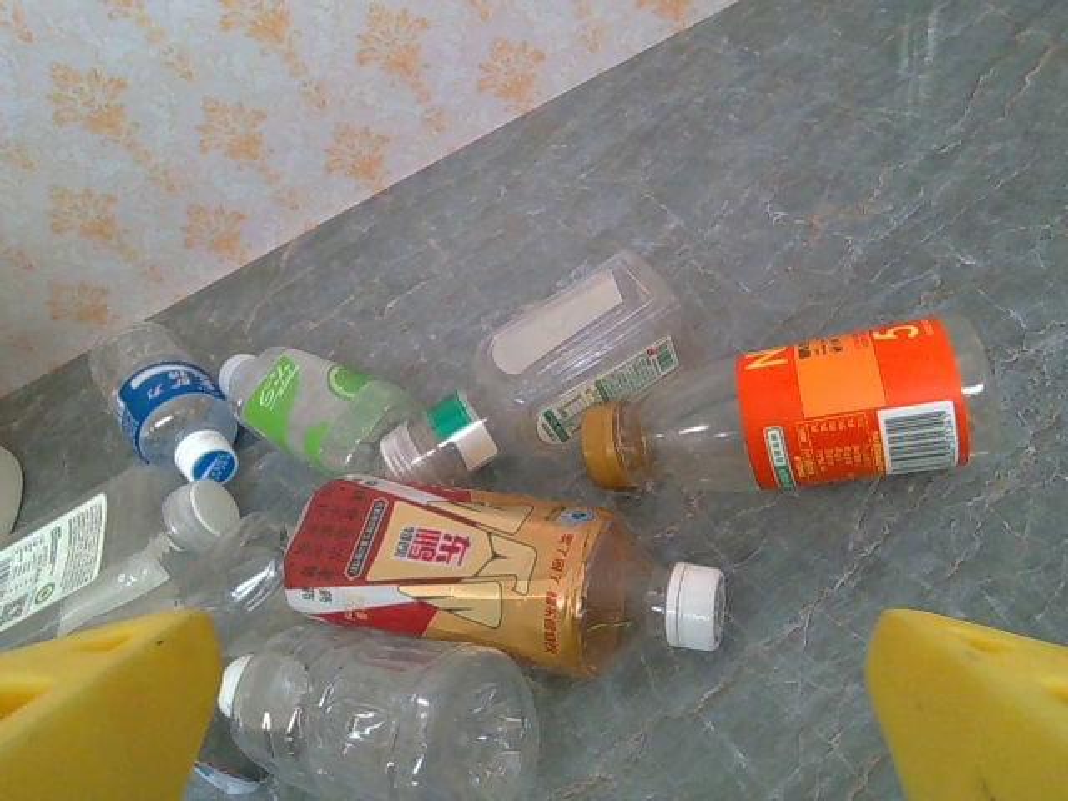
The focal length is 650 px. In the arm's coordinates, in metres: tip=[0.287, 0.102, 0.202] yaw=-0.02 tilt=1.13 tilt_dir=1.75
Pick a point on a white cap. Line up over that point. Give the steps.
White cap: pixel (695, 604)
Where the gripper would land: (744, 781)
Gap right in the image ≈ -0.002 m
Gap up in the image ≈ 0.051 m
Image right, in the arm's axes = (cos(yaw), sin(yaw)) = (cos(-0.02), sin(-0.02)) = (1.000, -0.020)
Image up, in the arm's axes = (-sin(yaw), cos(yaw)) = (0.020, 1.000)
Move = gap right · image right + gap up · image up = -0.002 · (1.000, -0.020) + 0.051 · (0.020, 1.000) = (-0.001, 0.051) m
New position = tip + move = (0.287, 0.102) + (-0.001, 0.051) = (0.286, 0.153) m
Length of the move = √((-0.001)² + 0.051²) = 0.051 m
Lined up before the move (within 0.02 m)? 0.051 ≥ 0.02, so no
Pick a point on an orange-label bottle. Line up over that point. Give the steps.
Orange-label bottle: pixel (858, 404)
Where the gripper would land: (744, 781)
Gap right in the image ≈ 0.070 m
Gap up in the image ≈ 0.111 m
Image right, in the arm's axes = (cos(yaw), sin(yaw)) = (cos(-0.02), sin(-0.02)) = (1.000, -0.020)
Image up, in the arm's axes = (-sin(yaw), cos(yaw)) = (0.020, 1.000)
Move = gap right · image right + gap up · image up = 0.070 · (1.000, -0.020) + 0.111 · (0.020, 1.000) = (0.072, 0.110) m
New position = tip + move = (0.287, 0.102) + (0.072, 0.110) = (0.359, 0.212) m
Length of the move = √(0.072² + 0.110²) = 0.131 m
Lined up before the move (within 0.02 m)? 0.131 ≥ 0.02, so no
